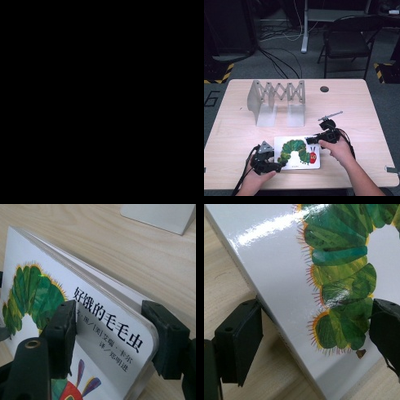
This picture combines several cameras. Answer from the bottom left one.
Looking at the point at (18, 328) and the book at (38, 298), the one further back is the point at (18, 328).
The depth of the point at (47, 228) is 268 millimetres.
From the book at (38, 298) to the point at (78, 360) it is 77 millimetres.
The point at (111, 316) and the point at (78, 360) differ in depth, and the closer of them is the point at (111, 316).
